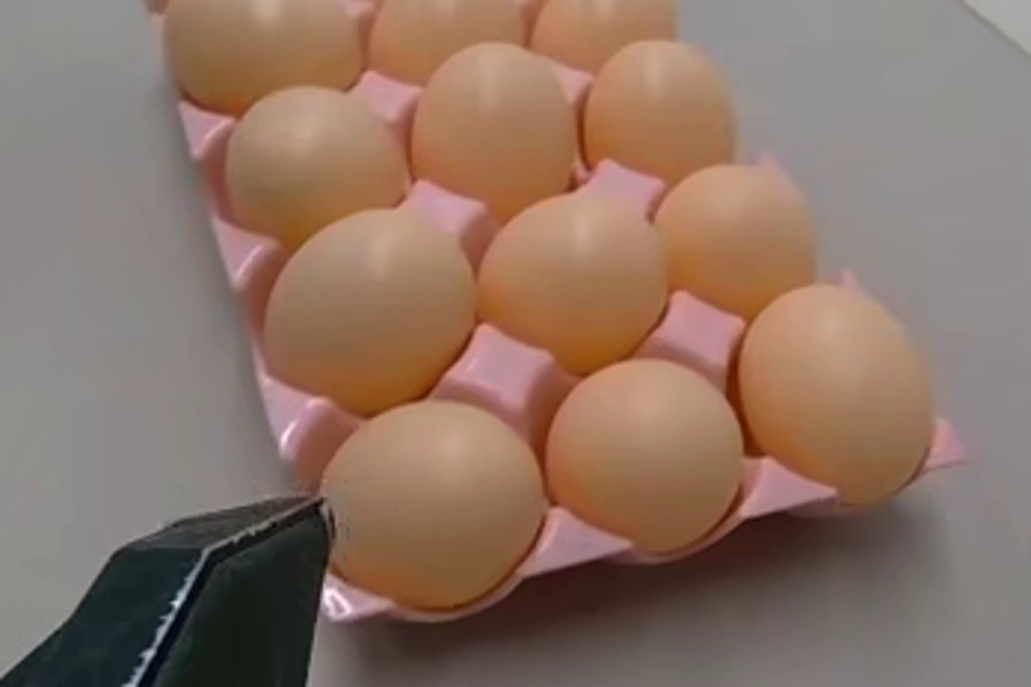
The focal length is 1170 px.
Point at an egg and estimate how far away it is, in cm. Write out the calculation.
Pixel: (436, 493)
Edges: (334, 459), (531, 547)
Span in the image = √((531 − 334)² + (547 − 459)²) = 216 px
True span ≈ 4.1 cm
Distance from the camera = focal length × true span ÷ span in the image = 1170 × 4.1 ÷ 216 = 22.2 cm
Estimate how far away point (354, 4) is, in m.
0.326
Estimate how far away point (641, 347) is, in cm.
25.0
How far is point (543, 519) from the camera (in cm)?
21.6
